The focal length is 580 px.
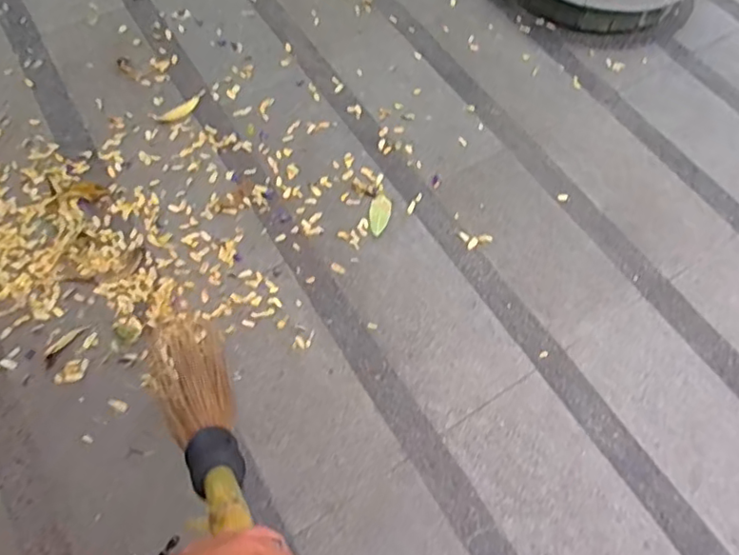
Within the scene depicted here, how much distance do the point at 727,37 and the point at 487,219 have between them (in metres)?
1.31

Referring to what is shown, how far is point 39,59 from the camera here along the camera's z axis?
1847mm

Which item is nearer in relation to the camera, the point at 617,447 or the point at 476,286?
the point at 617,447

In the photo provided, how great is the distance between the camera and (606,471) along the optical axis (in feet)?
4.44

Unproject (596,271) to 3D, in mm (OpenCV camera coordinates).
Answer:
(631, -19, 1588)

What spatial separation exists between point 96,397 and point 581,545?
3.698ft

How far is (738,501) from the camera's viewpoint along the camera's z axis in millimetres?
1343

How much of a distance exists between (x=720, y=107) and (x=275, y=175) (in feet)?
5.01

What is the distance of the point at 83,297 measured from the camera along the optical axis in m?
1.48

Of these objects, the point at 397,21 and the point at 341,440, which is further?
the point at 397,21

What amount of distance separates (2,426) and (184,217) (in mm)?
627

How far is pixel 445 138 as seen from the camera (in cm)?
177.5

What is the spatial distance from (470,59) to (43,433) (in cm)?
165.4

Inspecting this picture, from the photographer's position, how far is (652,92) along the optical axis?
191.4 centimetres

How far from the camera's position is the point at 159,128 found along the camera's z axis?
68.41 inches

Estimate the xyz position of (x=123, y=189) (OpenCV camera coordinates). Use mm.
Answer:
(-675, -246, 1625)

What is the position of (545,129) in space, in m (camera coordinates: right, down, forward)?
(0.561, -0.470, 1.796)

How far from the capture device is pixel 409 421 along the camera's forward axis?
139.2cm

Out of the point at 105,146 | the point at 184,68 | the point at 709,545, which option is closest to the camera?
the point at 709,545

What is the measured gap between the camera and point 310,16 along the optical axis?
80.08 inches

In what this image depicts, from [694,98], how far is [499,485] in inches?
58.55

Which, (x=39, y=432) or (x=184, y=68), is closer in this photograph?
(x=39, y=432)

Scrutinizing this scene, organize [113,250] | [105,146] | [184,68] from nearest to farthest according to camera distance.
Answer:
[113,250] → [105,146] → [184,68]
